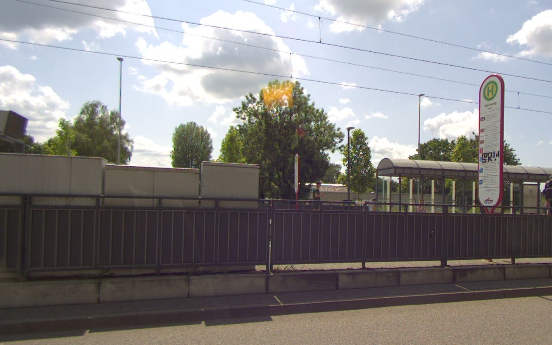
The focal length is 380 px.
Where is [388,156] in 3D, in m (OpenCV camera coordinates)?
(5.52, -0.73, 18.45)

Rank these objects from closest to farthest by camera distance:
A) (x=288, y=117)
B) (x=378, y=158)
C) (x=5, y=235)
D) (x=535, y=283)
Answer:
(x=5, y=235), (x=535, y=283), (x=378, y=158), (x=288, y=117)

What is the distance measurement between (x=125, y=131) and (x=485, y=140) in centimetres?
5953

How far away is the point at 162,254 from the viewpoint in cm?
489

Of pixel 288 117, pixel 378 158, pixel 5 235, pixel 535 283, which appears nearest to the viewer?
pixel 5 235

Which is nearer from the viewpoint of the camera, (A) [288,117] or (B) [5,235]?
(B) [5,235]

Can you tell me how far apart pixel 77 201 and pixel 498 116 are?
21.4ft

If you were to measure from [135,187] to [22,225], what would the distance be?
124 cm

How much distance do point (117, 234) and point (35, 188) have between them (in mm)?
1019

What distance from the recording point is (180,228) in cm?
496

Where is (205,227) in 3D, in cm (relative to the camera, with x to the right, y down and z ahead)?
(-89, 68, 500)

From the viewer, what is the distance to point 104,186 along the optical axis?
489 centimetres

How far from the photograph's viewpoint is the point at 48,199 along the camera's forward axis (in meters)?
4.69

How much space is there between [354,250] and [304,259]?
0.87 meters

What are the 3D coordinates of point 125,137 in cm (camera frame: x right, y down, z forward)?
(-2204, -494, 5927)

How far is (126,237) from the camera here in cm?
484

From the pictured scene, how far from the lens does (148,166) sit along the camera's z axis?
16.5 feet

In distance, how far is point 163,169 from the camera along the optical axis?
504 centimetres

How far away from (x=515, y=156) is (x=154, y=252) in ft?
274

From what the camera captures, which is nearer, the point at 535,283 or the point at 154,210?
the point at 154,210

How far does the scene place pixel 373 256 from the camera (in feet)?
18.4

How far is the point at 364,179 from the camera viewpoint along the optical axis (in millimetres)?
38711

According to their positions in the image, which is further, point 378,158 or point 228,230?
point 378,158
